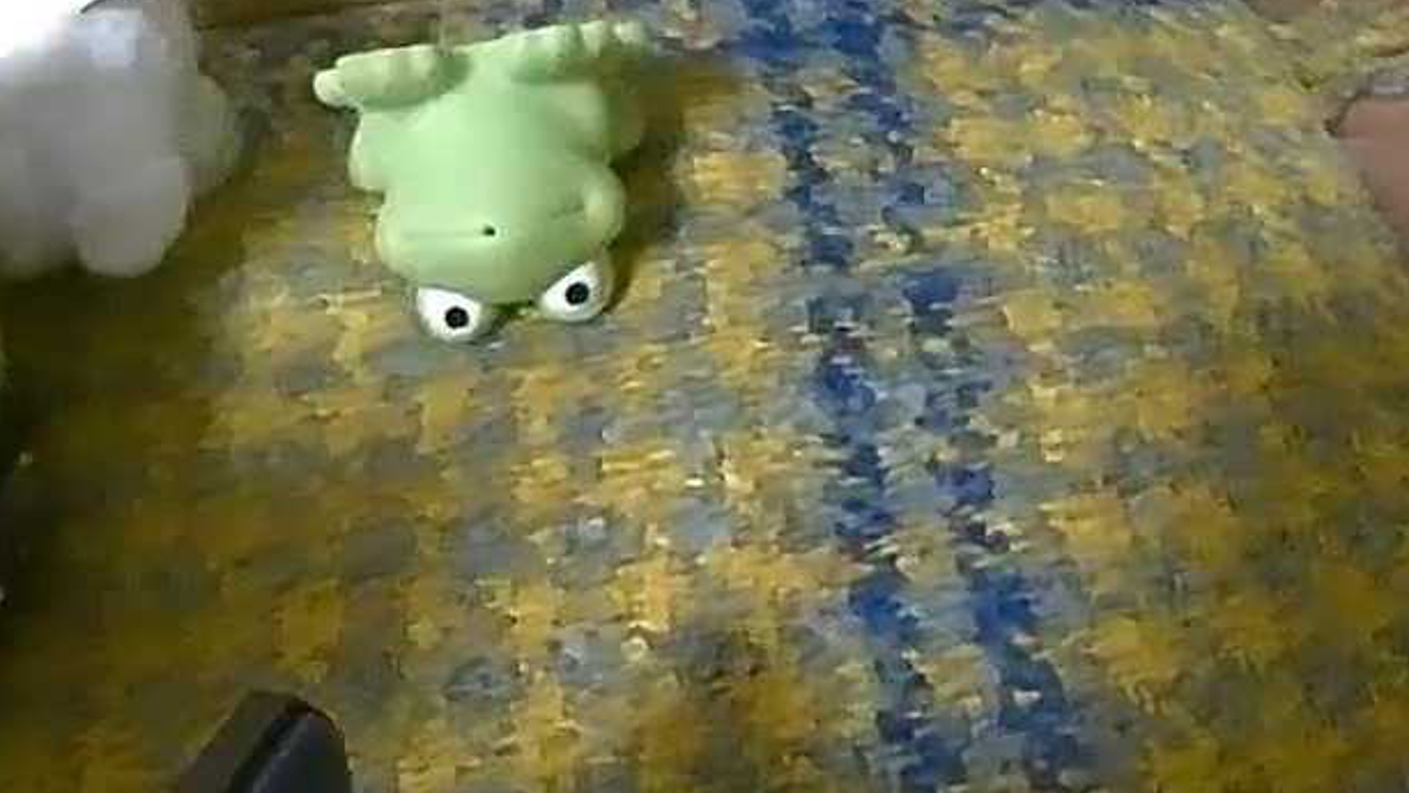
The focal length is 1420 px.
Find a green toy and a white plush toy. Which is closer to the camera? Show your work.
Green toy: at (483, 150), depth ≈ 20.8 cm
White plush toy: at (10, 109), depth ≈ 18.7 cm
Comparison: 18.7 < 20.8
Answer: white plush toy
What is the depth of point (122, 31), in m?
0.20
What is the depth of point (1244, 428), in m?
0.21
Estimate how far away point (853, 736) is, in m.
0.17
